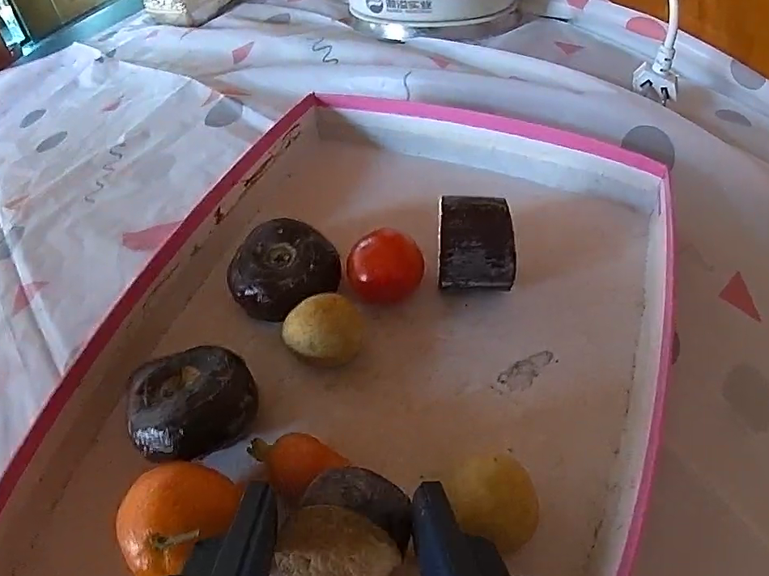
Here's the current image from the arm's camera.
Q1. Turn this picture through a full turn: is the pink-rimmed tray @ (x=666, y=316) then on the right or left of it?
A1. Right.

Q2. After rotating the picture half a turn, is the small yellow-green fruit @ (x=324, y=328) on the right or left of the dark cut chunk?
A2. Right.

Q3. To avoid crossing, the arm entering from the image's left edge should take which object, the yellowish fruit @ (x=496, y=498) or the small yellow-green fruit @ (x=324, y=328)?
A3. The small yellow-green fruit.

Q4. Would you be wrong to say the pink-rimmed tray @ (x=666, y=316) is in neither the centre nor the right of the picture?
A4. Yes.

